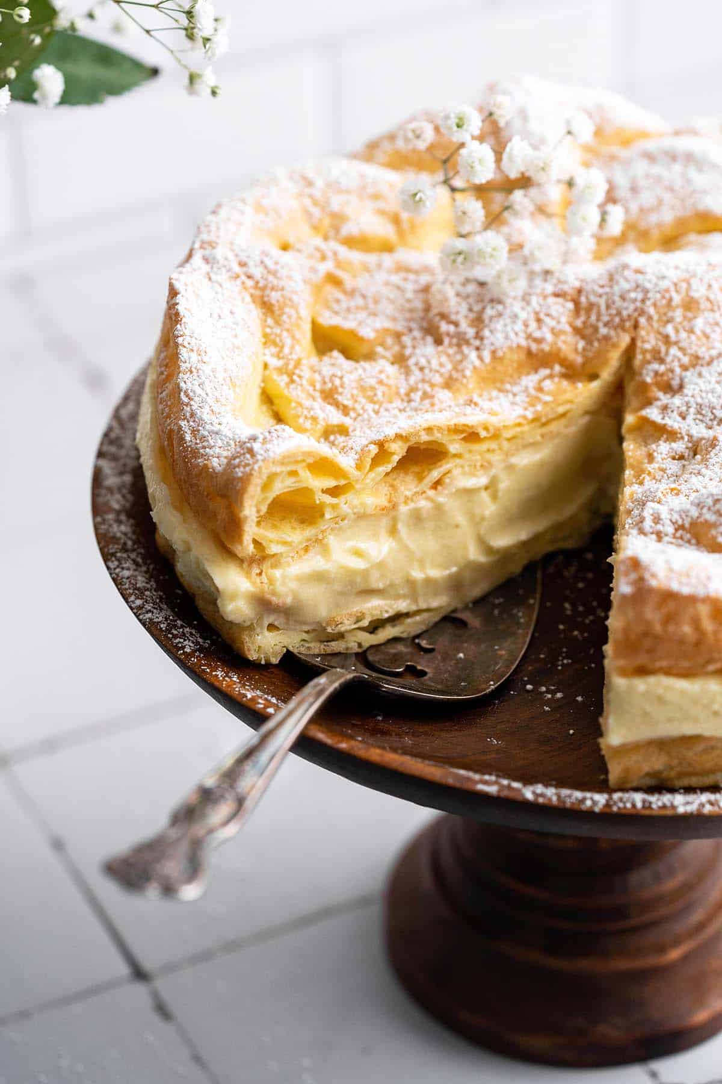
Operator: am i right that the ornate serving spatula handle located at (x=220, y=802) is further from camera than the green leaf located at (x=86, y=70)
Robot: no
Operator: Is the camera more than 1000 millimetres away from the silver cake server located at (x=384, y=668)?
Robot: no
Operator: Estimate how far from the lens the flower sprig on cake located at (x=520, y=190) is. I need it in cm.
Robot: 78
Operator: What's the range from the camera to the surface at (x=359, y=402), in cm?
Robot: 76
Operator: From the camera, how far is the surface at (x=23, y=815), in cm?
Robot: 95
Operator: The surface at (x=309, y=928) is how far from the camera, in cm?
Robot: 89
